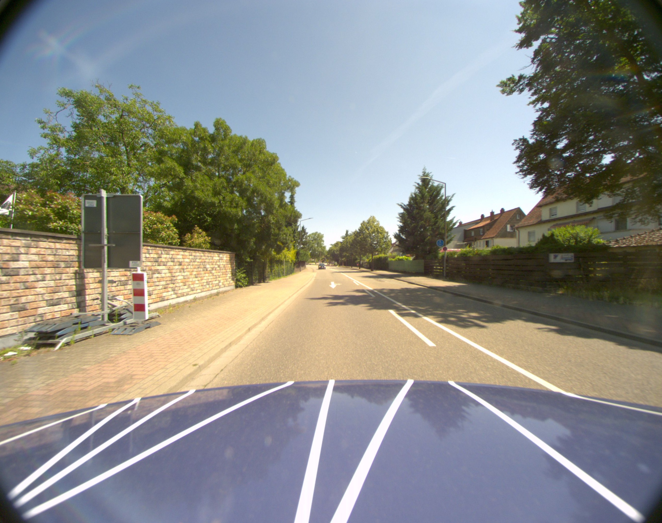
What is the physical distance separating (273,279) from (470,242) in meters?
44.7

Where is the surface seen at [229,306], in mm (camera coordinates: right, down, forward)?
(-3751, 1545, 8513)

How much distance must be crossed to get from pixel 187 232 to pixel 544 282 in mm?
18251

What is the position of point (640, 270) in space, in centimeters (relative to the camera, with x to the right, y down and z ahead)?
(1434, 31, 1083)

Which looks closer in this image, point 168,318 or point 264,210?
point 168,318

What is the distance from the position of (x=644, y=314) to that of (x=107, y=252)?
46.9 feet

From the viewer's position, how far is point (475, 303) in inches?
381

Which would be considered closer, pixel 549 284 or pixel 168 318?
pixel 168 318

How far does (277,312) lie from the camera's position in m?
8.09

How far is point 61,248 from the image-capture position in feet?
15.5

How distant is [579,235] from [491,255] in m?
15.0

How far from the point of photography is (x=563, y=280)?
1071 centimetres

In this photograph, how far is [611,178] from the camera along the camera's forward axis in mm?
11224

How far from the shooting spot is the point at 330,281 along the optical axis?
20.9m

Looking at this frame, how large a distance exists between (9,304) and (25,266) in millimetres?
667

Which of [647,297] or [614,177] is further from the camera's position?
[614,177]

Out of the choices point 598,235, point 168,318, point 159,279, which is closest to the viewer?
point 168,318

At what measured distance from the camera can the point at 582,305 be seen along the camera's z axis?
8394 mm

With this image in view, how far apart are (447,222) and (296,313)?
2070 cm

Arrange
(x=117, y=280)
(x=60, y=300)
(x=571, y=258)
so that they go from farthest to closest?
(x=571, y=258) → (x=117, y=280) → (x=60, y=300)

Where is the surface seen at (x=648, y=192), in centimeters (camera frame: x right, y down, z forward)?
(1571, -354, 1155)

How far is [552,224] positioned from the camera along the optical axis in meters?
29.9

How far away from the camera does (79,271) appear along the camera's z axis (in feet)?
16.2
